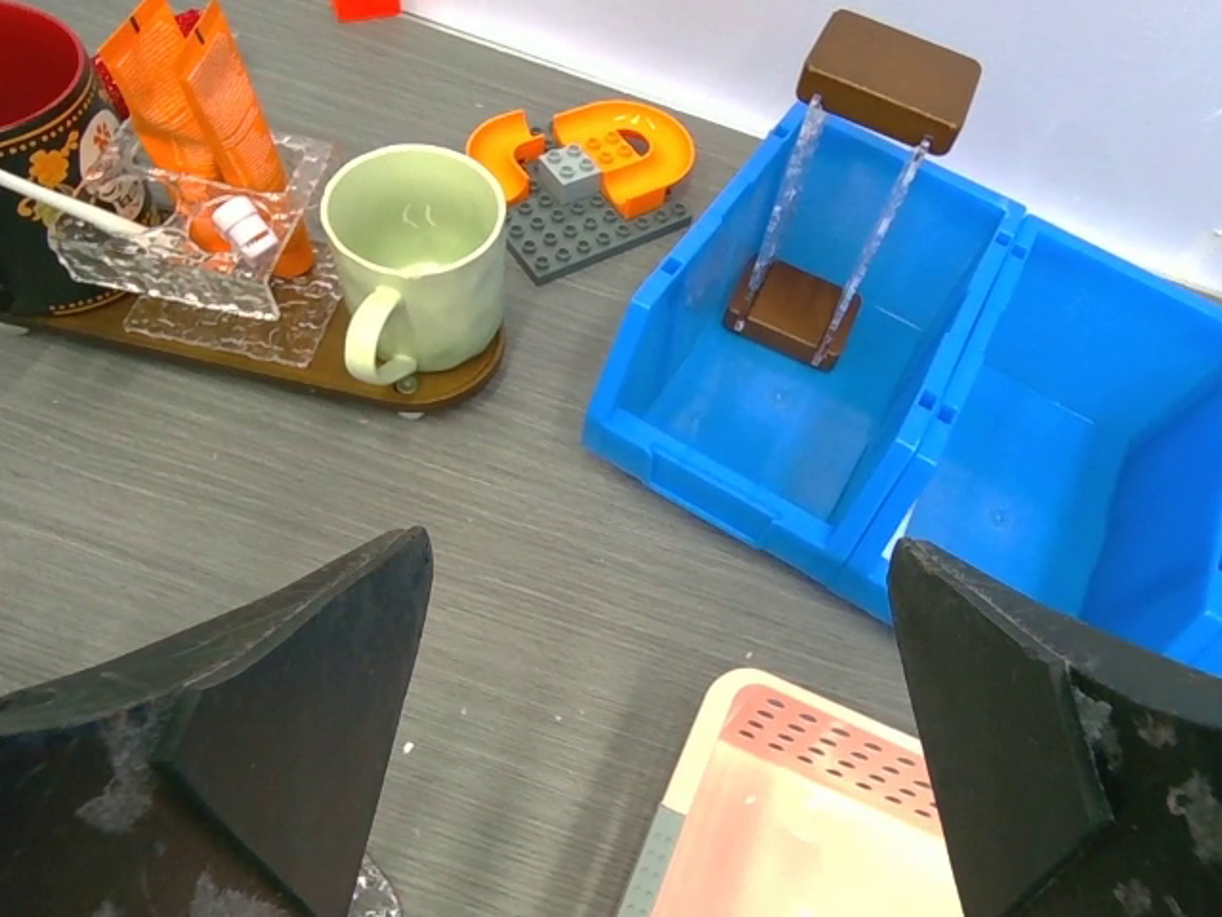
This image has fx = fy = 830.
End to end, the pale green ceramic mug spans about 5 inches.
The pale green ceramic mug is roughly 3 inches across.
